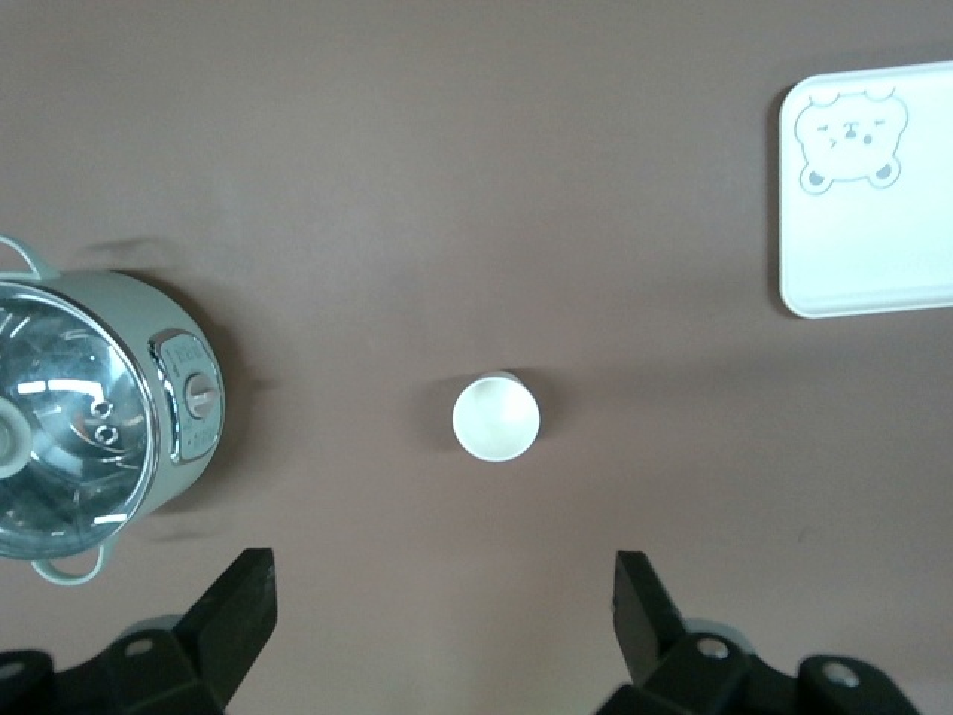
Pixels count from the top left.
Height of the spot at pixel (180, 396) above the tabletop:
103 mm
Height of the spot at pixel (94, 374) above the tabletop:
80 mm
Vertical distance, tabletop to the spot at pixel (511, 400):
88 mm
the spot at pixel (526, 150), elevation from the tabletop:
0 mm
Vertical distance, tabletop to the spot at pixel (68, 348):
78 mm
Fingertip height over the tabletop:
428 mm
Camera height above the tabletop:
578 mm
